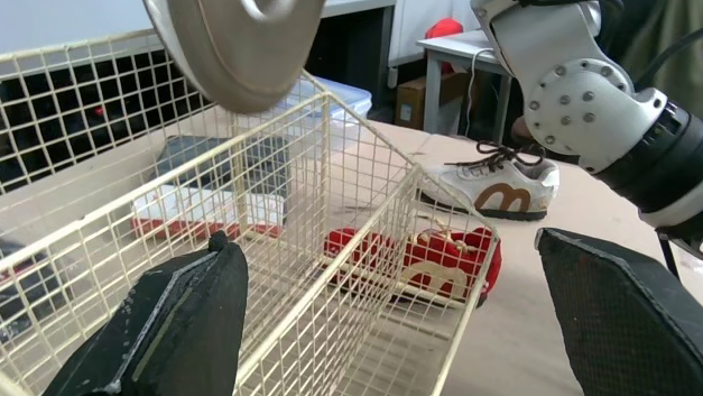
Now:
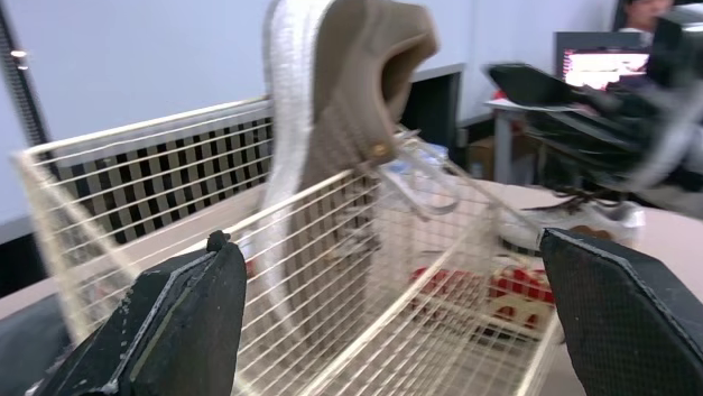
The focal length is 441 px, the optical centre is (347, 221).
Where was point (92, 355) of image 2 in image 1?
on the gripper
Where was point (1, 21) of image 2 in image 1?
out of view
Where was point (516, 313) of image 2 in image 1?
[430, 281]
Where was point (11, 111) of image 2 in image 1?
out of view
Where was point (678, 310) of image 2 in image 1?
on the gripper
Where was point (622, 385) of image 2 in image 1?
on the gripper
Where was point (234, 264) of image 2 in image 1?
on the gripper
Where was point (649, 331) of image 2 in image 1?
on the gripper
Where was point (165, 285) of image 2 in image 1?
on the gripper
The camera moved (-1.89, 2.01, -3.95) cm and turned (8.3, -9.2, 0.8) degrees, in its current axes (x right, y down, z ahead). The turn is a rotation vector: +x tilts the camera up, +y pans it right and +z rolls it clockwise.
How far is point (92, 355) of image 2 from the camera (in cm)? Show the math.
Match in image 1: it moves with the camera, so can't triangulate
Estimated depth ~ 5.8 cm
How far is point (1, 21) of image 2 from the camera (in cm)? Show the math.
Match in image 1: out of view, so can't triangulate
Estimated depth ~ 55.4 cm
